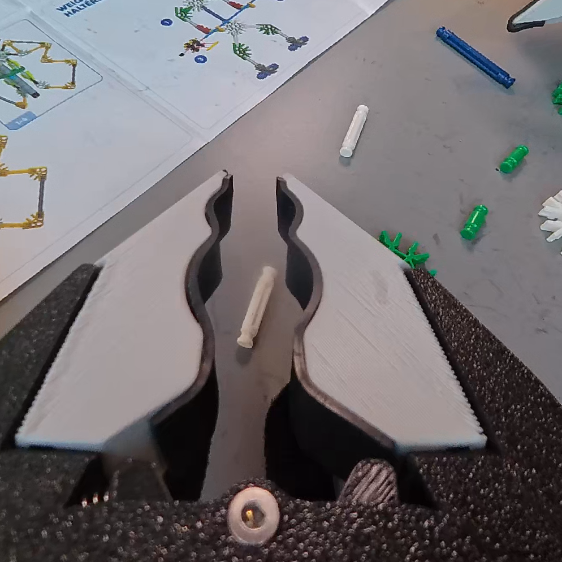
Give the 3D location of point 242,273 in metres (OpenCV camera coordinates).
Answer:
(-0.017, -0.004, 0.189)

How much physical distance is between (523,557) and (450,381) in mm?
24

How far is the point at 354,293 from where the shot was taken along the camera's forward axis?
91mm

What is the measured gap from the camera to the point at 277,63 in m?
0.244

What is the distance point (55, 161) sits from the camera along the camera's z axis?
0.201 metres

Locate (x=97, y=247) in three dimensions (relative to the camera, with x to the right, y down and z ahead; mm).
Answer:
(-78, -15, 187)

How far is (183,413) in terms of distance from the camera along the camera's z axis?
2.79 inches

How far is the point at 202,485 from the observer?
15.7 centimetres

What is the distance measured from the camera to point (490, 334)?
8.5cm

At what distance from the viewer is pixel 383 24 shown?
26.7cm

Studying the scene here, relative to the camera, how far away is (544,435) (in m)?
0.070

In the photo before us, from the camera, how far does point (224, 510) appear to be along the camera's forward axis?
0.060 meters

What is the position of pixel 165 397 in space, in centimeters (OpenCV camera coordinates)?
(-1.8, 1.7, 7.1)
